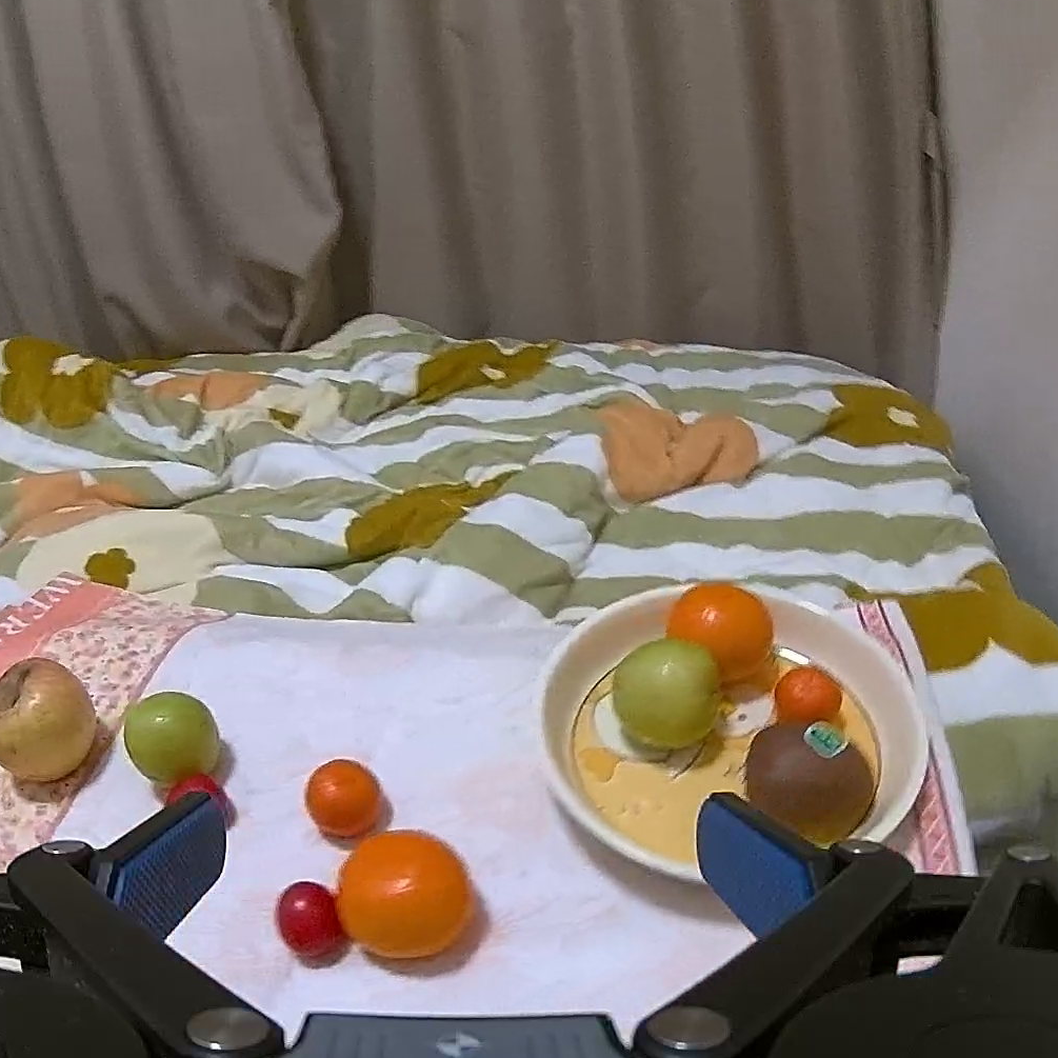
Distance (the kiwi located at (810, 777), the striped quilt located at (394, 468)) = 81.6 cm.
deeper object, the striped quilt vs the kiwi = The striped quilt.
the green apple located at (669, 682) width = 5.2 cm.
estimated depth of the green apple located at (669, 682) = 36.2 cm.
